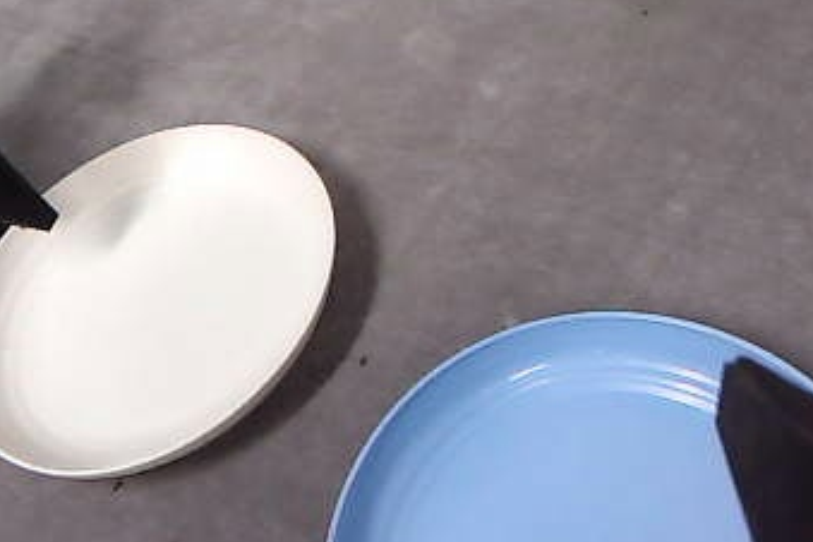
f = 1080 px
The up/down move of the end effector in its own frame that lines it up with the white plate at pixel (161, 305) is 7.9 inches down.
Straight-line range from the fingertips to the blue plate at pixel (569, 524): 12.2 inches.
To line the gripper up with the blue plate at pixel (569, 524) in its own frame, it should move 3.6 inches right and 8.1 inches down.
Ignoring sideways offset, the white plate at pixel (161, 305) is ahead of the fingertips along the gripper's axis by 14.4 inches.
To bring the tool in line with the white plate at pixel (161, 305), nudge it left.
